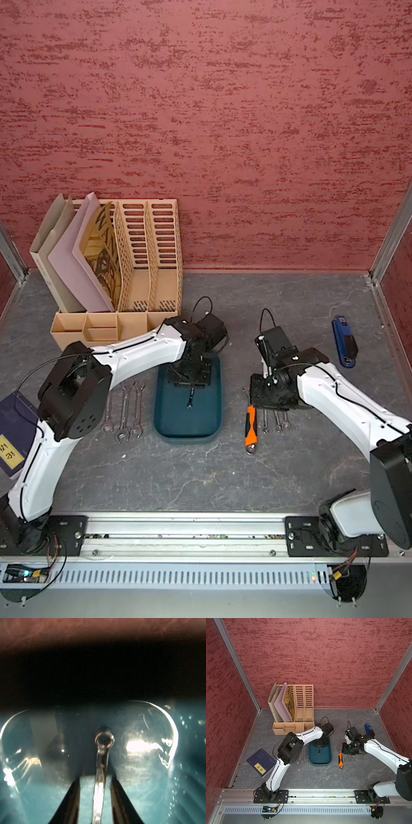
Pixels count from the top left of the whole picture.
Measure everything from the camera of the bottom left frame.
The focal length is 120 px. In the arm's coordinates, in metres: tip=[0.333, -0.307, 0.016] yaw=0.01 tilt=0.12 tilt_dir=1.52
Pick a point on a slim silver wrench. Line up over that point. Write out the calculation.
Slim silver wrench: at (101, 766)
Where the gripper would land: (95, 785)
Gap right in the picture: about 0.004 m
Gap up in the picture: about 0.019 m
Picture right, in the arm's axes = (cos(yaw), sin(yaw)) = (cos(0.01), sin(0.01)) = (1.000, 0.010)
Picture up, in the arm's axes = (-sin(yaw), cos(yaw)) = (-0.010, 1.000)
Move = gap right * picture right + gap up * picture up = 0.004 * (1.000, 0.010) + 0.019 * (-0.010, 1.000) = (0.004, 0.019) m
Target = tip + move = (0.333, -0.307) + (0.004, 0.019) = (0.337, -0.288) m
Distance to move = sqrt(0.004^2 + 0.019^2) = 0.019 m
Already lined up (within 0.02 m)? 0.019 < 0.02, so yes
